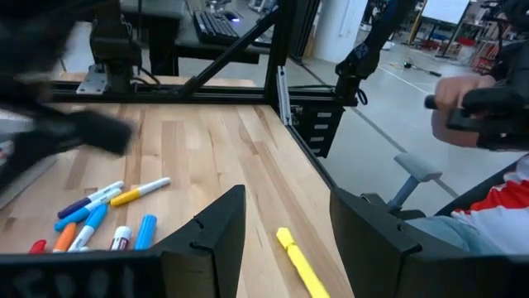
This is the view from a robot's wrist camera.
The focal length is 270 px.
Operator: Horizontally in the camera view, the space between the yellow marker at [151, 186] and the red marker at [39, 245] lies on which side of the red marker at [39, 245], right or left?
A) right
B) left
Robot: A)
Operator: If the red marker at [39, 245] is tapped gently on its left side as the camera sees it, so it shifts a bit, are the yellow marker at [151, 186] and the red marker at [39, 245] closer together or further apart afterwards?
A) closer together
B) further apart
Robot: A)
